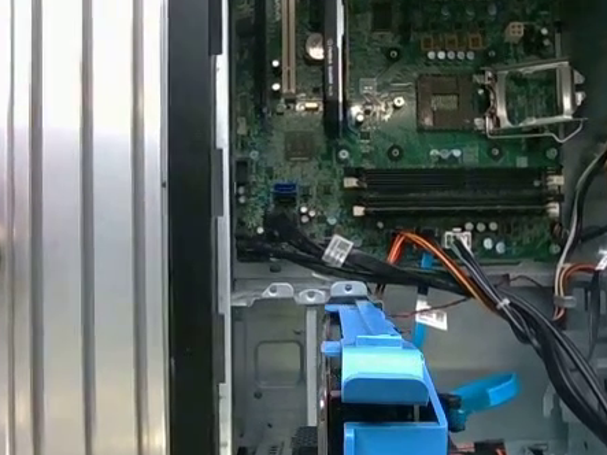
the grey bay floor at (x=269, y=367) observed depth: 0.411 metres
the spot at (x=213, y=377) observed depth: 0.245 metres
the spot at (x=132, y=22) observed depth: 0.439 metres
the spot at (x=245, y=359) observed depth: 0.412 metres
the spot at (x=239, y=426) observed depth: 0.407 metres
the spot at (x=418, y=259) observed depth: 0.371 metres
